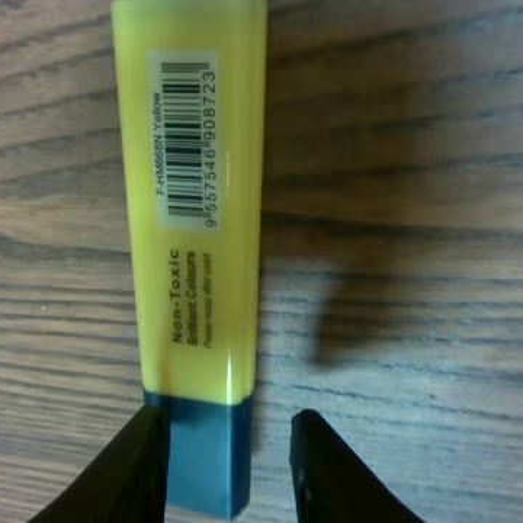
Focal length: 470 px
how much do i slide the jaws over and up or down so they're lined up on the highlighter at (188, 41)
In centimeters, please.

Move 0.7 cm left and 7.2 cm up to align with the highlighter.

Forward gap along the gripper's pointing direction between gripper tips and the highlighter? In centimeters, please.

0.9 cm from the fingertips.

